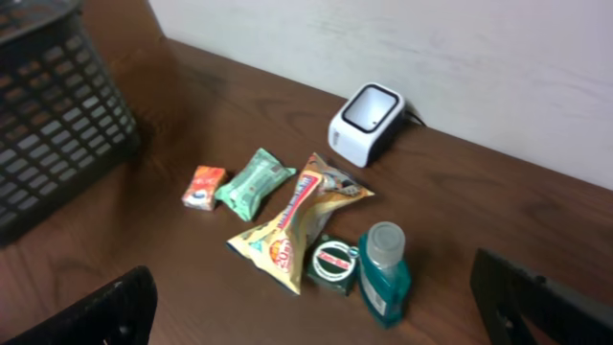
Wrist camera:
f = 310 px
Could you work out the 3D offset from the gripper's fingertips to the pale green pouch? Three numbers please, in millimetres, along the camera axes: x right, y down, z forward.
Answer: (-64, -30, 418)
